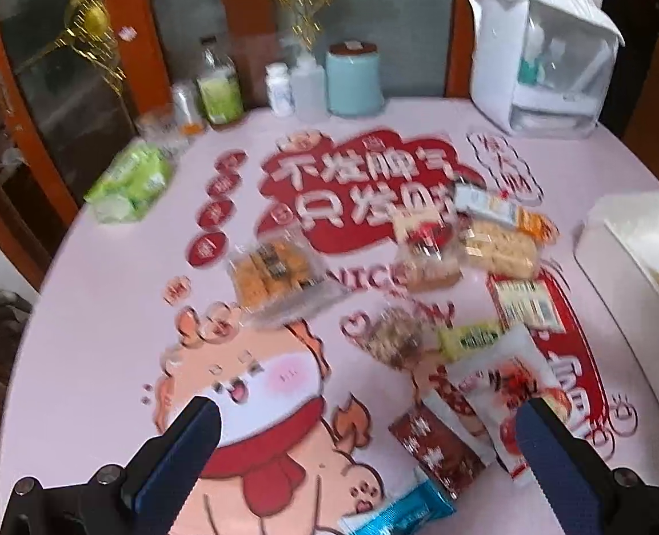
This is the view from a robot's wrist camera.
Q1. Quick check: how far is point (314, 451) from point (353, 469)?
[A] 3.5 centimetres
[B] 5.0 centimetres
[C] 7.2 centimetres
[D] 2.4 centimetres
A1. A

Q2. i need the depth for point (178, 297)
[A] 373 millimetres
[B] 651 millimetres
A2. A

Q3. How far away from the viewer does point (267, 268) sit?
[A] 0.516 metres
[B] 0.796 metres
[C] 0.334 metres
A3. C

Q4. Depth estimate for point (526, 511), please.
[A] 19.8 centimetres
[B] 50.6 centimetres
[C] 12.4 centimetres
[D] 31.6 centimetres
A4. A

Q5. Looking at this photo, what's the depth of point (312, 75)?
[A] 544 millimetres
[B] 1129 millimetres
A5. A

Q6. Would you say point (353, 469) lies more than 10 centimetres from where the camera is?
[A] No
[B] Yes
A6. B

